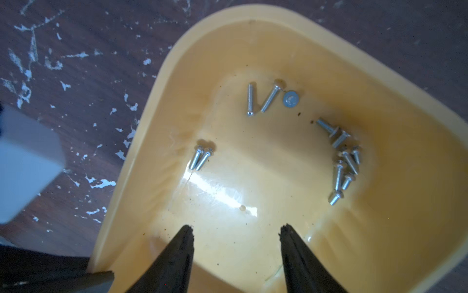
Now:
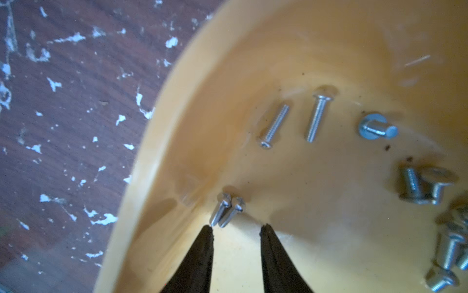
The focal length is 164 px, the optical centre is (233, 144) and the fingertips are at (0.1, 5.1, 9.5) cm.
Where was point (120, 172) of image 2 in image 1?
[113, 148]
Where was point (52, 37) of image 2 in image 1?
[64, 53]
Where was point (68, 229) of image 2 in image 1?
[73, 193]
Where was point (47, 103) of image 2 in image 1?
[59, 98]
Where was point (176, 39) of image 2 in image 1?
[149, 60]
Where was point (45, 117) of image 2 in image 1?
[57, 108]
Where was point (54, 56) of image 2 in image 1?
[66, 66]
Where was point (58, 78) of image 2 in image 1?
[68, 81]
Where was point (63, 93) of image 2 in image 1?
[72, 92]
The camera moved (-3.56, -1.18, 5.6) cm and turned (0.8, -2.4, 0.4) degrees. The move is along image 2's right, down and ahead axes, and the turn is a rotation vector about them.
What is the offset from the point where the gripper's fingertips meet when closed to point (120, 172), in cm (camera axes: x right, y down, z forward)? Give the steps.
In image 1: (113, 148)
Lens distortion: small
Corrected for the turn = (113, 148) rotated by (-0.8, 2.4, -0.4) degrees = (123, 151)
Parallax in y = 151 − 172 = -21 px
Pixels from centre = 151 − 144 = 7 px
Depth = (focal length × move down − pixels from centre × move ahead) / parallax = (164 × (-1.18) − 7 × 5.6) / (-21) = (-193.52 − 39.2) / (-21) = -232.72 / (-21) = 11.1 cm
Right of the camera = (x − centre x) × depth / focal length = (120 − 233) × 11.1 / 164 = -7.6 cm
Down from the camera = (y − centre y) × depth / focal length = (172 − 144) × 11.1 / 164 = 1.9 cm
From the fingertips = (right, down, depth) − fingertips = (-7.6, 1.9, 11.1) − (0.1, 5.1, 9.5) = (-7.7, -3.2, 1.6) cm
Would closing now pinch that exact spot? no
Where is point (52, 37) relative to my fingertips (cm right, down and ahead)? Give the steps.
In image 1: (64, 53)
Lens distortion: small
Corrected for the turn = (64, 53) rotated by (-0.8, 2.4, -0.4) degrees = (78, 61)
Parallax in x = 78 − 52 = 26 px
Pixels from centre = 78 − 233 = -155 px
Depth = (focal length × move right − pixels from centre × move ahead) / parallax = (164 × (-3.56) − (-155) × 5.6) / 26 = (-583.84 − (-868)) / 26 = 284.16 / 26 = 10.9 cm
Right of the camera ≈ -12.1 cm
Down from the camera ≈ -6.6 cm
From the fingertips = (right, down, depth) − fingertips = (-12.1, -6.6, 10.9) − (0.1, 5.1, 9.5) = (-12.2, -11.7, 1.4) cm
Would closing now pinch that exact spot? no
